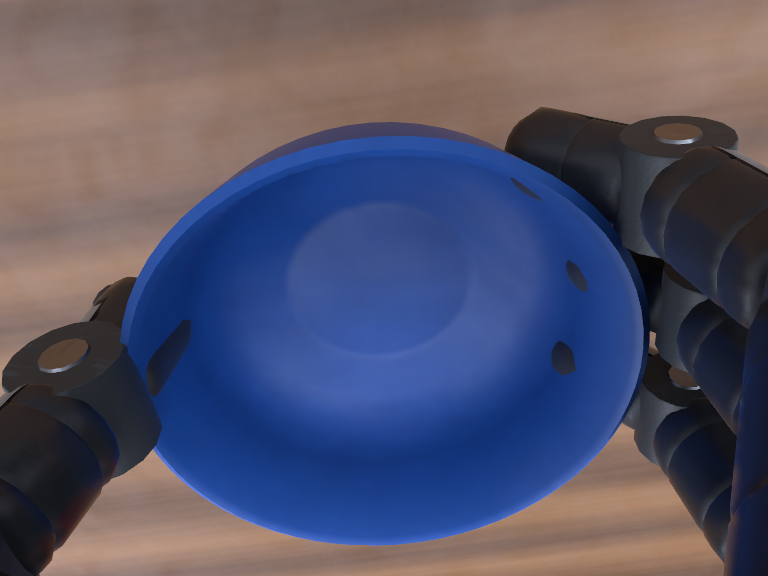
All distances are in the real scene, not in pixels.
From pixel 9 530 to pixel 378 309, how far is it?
8.1 cm

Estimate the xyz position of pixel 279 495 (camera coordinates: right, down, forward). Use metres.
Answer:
(-0.021, 0.043, 0.143)

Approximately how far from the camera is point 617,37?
0.206 m

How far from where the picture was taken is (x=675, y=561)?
34.6 centimetres

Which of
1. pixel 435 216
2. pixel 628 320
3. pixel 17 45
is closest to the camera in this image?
pixel 628 320

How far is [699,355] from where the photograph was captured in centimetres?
10.4

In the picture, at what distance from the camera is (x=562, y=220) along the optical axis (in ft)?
0.388

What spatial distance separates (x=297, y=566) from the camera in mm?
332

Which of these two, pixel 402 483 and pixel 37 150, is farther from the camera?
pixel 37 150

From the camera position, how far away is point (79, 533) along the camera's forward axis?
1.021 feet

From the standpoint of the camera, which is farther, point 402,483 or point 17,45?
point 17,45

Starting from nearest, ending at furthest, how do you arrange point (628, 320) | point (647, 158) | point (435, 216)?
point (647, 158) → point (628, 320) → point (435, 216)

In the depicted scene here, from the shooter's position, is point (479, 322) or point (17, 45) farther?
point (17, 45)

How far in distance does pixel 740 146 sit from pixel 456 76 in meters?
0.097

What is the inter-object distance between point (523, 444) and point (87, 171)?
159 millimetres

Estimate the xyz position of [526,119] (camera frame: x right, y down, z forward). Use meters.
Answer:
(0.024, -0.028, 0.116)

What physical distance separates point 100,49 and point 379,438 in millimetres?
137

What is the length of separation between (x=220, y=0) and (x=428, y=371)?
0.119m

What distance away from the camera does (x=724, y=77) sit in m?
0.214

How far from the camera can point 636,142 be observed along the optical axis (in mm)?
100

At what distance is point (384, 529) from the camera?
0.145 meters

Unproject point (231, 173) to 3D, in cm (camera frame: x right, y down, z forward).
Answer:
(-4.9, -3.7, 22.2)

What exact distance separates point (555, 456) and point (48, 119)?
0.174 metres
